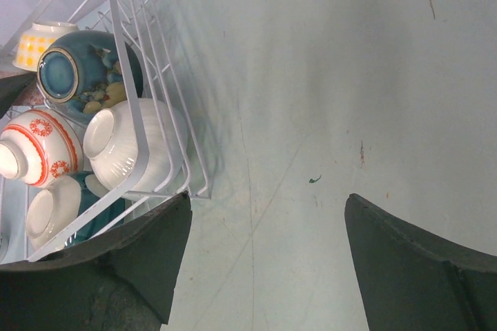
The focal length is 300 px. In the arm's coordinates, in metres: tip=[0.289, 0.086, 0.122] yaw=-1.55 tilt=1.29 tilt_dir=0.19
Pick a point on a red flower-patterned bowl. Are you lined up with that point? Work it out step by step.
Red flower-patterned bowl: at (36, 153)
Where the gripper would land if it went straight down: (341, 227)
Gap right in the picture: about -0.342 m
Gap up in the picture: about 0.103 m
Picture right, in the arm's axes = (cos(yaw), sin(yaw)) = (cos(-1.55), sin(-1.55)) = (0.021, -1.000)
Picture up, in the arm's axes = (-sin(yaw), cos(yaw)) = (1.000, 0.021)
Move = gap right * picture right + gap up * picture up = -0.342 * (0.021, -1.000) + 0.103 * (1.000, 0.021) = (0.096, 0.344) m
Goal = tip + move = (0.289, 0.086) + (0.096, 0.344) = (0.385, 0.430) m
Length of the move = sqrt(0.096^2 + 0.344^2) = 0.357 m
Lined up (within 0.02 m)? 0.357 >= 0.02, so no
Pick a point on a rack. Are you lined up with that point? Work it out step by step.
Rack: at (118, 17)
Where the gripper would land if it went straight down: (341, 227)
Gap right in the picture: about -0.188 m
Gap up in the picture: about 0.223 m
Picture right, in the arm's axes = (cos(yaw), sin(yaw)) = (cos(-1.55), sin(-1.55)) = (0.021, -1.000)
Picture up, in the arm's axes = (-sin(yaw), cos(yaw)) = (1.000, 0.021)
Move = gap right * picture right + gap up * picture up = -0.188 * (0.021, -1.000) + 0.223 * (1.000, 0.021) = (0.219, 0.193) m
Goal = tip + move = (0.289, 0.086) + (0.219, 0.193) = (0.508, 0.279) m
Length of the move = sqrt(0.219^2 + 0.193^2) = 0.292 m
Lined up (within 0.02 m)? 0.292 >= 0.02, so no
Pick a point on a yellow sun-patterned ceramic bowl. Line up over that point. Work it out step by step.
Yellow sun-patterned ceramic bowl: at (39, 37)
Where the gripper would land if it went straight down: (341, 227)
Gap right in the picture: about -0.360 m
Gap up in the picture: about 0.270 m
Picture right, in the arm's axes = (cos(yaw), sin(yaw)) = (cos(-1.55), sin(-1.55)) = (0.021, -1.000)
Picture up, in the arm's axes = (-sin(yaw), cos(yaw)) = (1.000, 0.021)
Move = gap right * picture right + gap up * picture up = -0.360 * (0.021, -1.000) + 0.270 * (1.000, 0.021) = (0.262, 0.366) m
Goal = tip + move = (0.289, 0.086) + (0.262, 0.366) = (0.551, 0.452) m
Length of the move = sqrt(0.262^2 + 0.366^2) = 0.450 m
Lined up before the move (within 0.02 m)? 0.450 >= 0.02, so no
